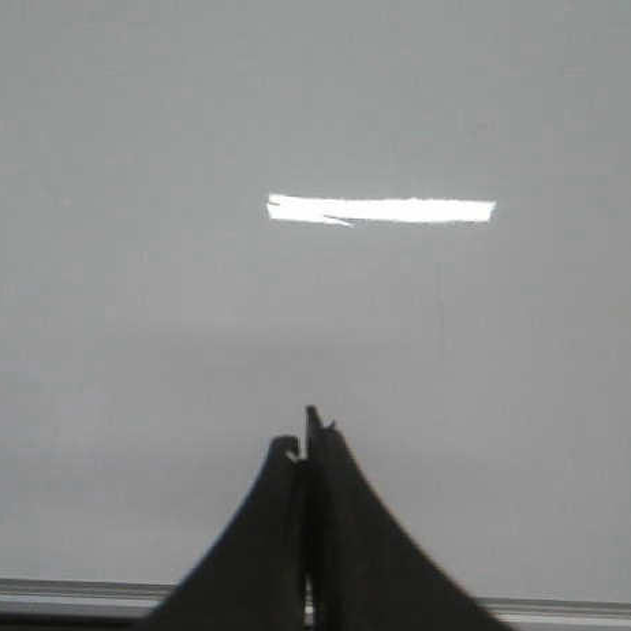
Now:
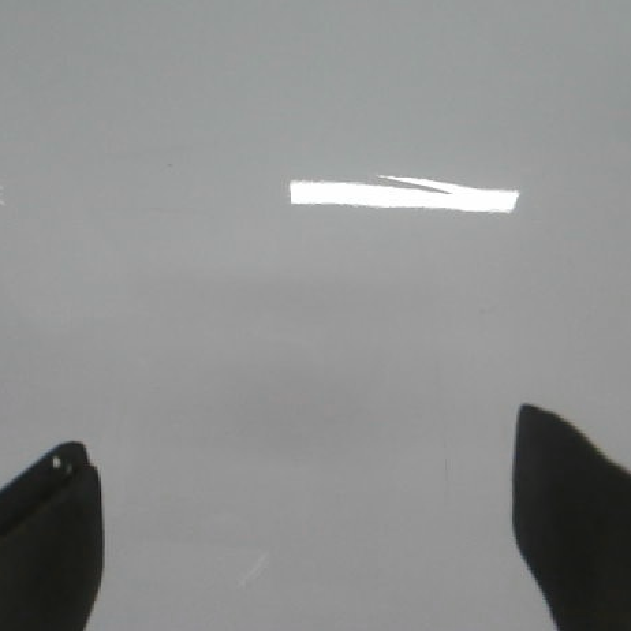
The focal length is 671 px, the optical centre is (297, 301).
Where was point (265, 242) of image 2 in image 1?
[225, 52]
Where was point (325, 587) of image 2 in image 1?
hidden
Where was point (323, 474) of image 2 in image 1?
[297, 321]
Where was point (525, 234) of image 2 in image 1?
[519, 33]
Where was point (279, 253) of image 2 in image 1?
[241, 65]
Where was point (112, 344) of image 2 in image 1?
[49, 178]
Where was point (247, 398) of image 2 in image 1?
[208, 235]
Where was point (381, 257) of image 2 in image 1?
[358, 65]
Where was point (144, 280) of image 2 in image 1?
[85, 101]
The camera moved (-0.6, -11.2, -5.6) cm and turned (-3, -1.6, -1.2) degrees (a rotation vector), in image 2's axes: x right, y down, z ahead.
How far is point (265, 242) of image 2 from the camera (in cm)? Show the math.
In image 1: (225, 52)
Lens distortion: small
Corrected for the turn = (225, 52) rotated by (3, 1.6, 1.2) degrees = (248, 11)
Shift in y = 11 - 242 = -231 px
Pixels from centre = 11 - 301 = -290 px
Depth = (focal length · move down - pixels from centre · move ahead) / shift = (671 · (-11.2) - (-290) · (-5.6)) / (-231) = (-7515.2 - 1624) / (-231) = -9139.2 / (-231) = 39.6 cm
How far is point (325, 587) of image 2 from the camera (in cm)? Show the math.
In image 1: hidden, so can't triangulate
Depth ≈ 41.3 cm
